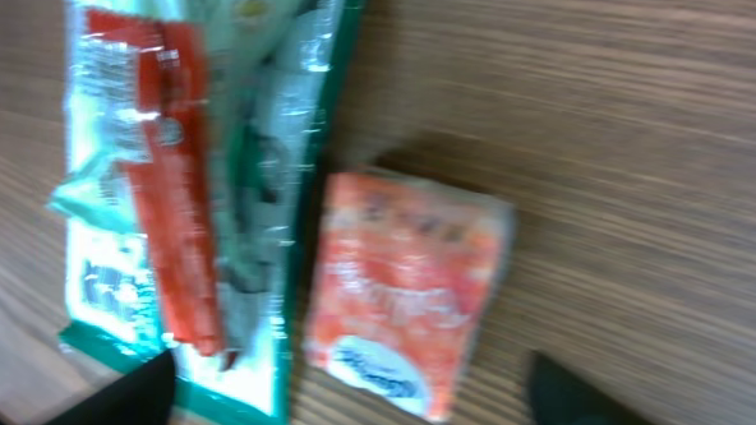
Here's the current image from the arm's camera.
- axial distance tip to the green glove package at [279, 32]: 6.9 centimeters
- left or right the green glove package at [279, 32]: left
